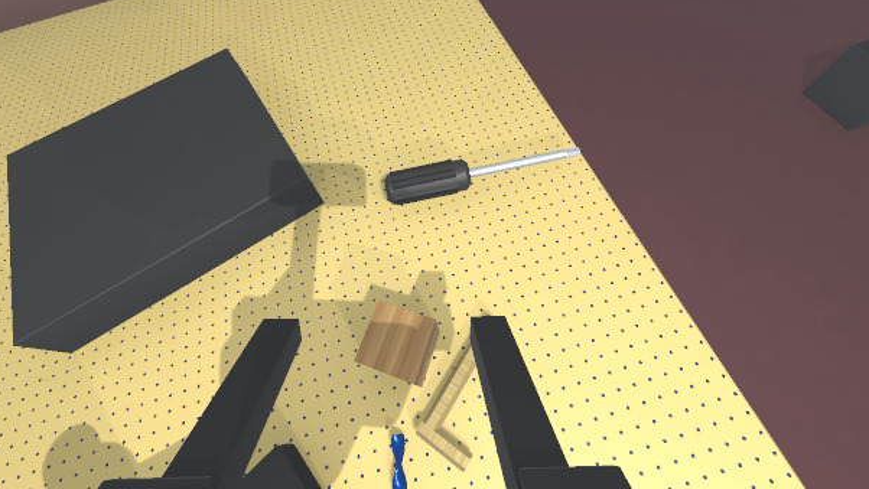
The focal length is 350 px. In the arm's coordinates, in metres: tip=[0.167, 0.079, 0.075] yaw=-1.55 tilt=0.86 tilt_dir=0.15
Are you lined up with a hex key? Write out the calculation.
Hex key: pixel (442, 410)
Spot straight below the gripper: (402, 341)
Gap right in the picture ≈ 0.017 m
Gap up in the picture ≈ -0.032 m
Picture right, in the arm's axes = (cos(yaw), sin(yaw)) = (cos(-1.55), sin(-1.55)) = (0.021, -1.000)
Picture up, in the arm's axes = (-sin(yaw), cos(yaw)) = (1.000, 0.021)
Move = gap right · picture right + gap up · picture up = 0.017 · (0.021, -1.000) + (-0.032) · (1.000, 0.021) = (-0.032, -0.018) m
Goal = tip + move = (0.167, 0.079) + (-0.032, -0.018) = (0.135, 0.061) m
Distance to move = √((-0.032)² + (-0.018)²) = 0.037 m
Lined up (within 0.02 m)? 0.037 ≥ 0.02, so no
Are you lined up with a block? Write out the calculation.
Block: pixel (399, 344)
Spot straight below the gripper: (402, 341)
Gap right in the picture ≈ -0.002 m
Gap up in the picture ≈ -0.001 m
Picture right, in the arm's axes = (cos(yaw), sin(yaw)) = (cos(-1.55), sin(-1.55)) = (0.021, -1.000)
Picture up, in the arm's axes = (-sin(yaw), cos(yaw)) = (1.000, 0.021)
Move = gap right · picture right + gap up · picture up = -0.002 · (0.021, -1.000) + (-0.001) · (1.000, 0.021) = (-0.001, 0.002) m
Goal = tip + move = (0.167, 0.079) + (-0.001, 0.002) = (0.166, 0.081) m
Distance to move = √((-0.001)² + 0.002²) = 0.002 m
Lined up (within 0.02 m)? 0.002 < 0.02, so yes
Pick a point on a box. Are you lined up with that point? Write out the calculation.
Box: pixel (145, 202)
Spot straight below the gripper: (402, 341)
Gap right in the picture ≈ -0.180 m
Gap up in the picture ≈ 0.098 m
Picture right, in the arm's axes = (cos(yaw), sin(yaw)) = (cos(-1.55), sin(-1.55)) = (0.021, -1.000)
Picture up, in the arm's axes = (-sin(yaw), cos(yaw)) = (1.000, 0.021)
Move = gap right · picture right + gap up · picture up = -0.180 · (0.021, -1.000) + 0.098 · (1.000, 0.021) = (0.094, 0.182) m
Goal = tip + move = (0.167, 0.079) + (0.094, 0.182) = (0.261, 0.261) m
Distance to move = √(0.094² + 0.182²) = 0.205 m
Lined up (within 0.02 m)? 0.205 ≥ 0.02, so no
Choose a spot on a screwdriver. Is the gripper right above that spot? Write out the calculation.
Screwdriver: pixel (452, 176)
Spot straight below the gripper: (402, 341)
Gap right in the picture ≈ 0.031 m
Gap up in the picture ≈ 0.108 m
Picture right, in the arm's axes = (cos(yaw), sin(yaw)) = (cos(-1.55), sin(-1.55)) = (0.021, -1.000)
Picture up, in the arm's axes = (-sin(yaw), cos(yaw)) = (1.000, 0.021)
Move = gap right · picture right + gap up · picture up = 0.031 · (0.021, -1.000) + 0.108 · (1.000, 0.021) = (0.109, -0.029) m
Goal = tip + move = (0.167, 0.079) + (0.109, -0.029) = (0.276, 0.050) m
Distance to move = √(0.109² + (-0.029)²) = 0.113 m
Lined up (within 0.02 m)? 0.113 ≥ 0.02, so no
